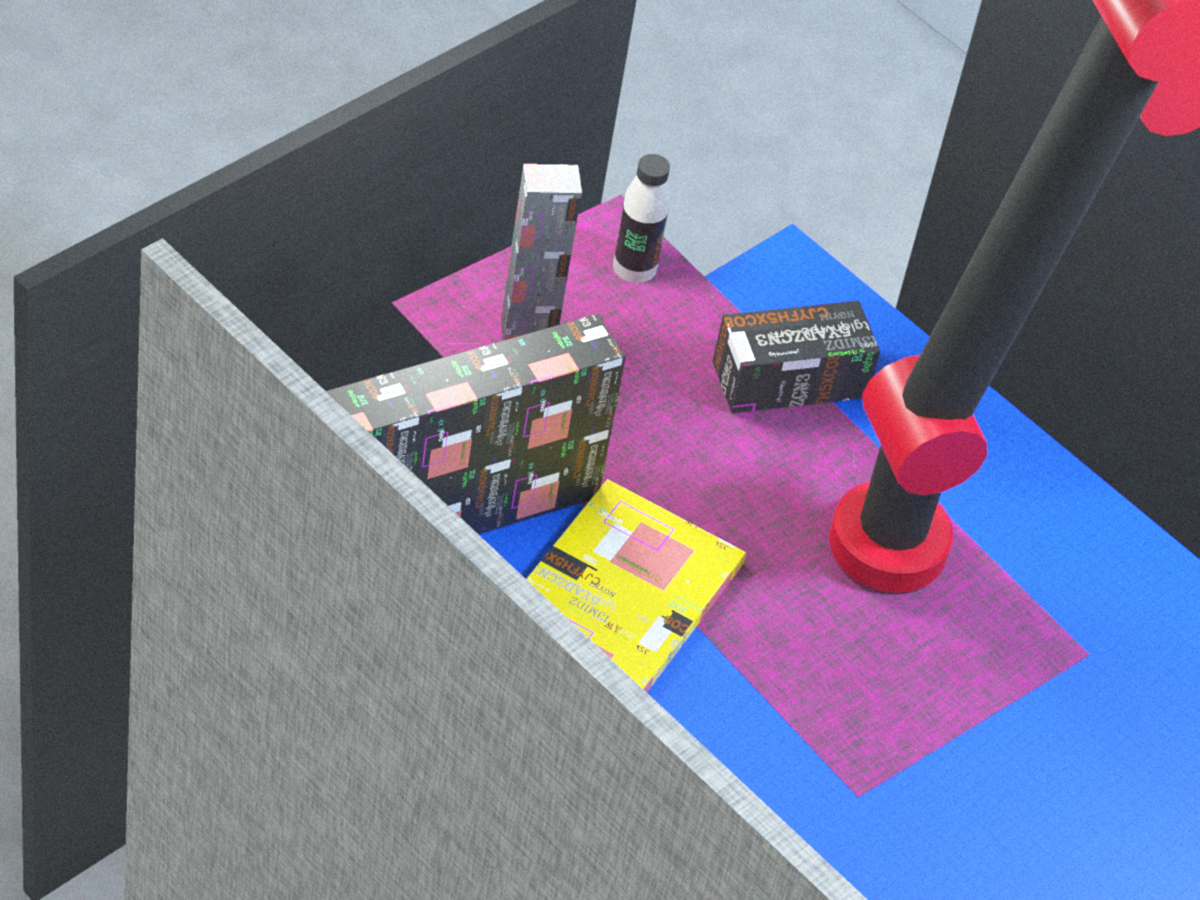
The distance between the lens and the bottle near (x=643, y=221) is 3.05 m.
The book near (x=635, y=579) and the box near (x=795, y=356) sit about 0.28 m from each other.
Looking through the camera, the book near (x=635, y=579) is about 2.85 m away.
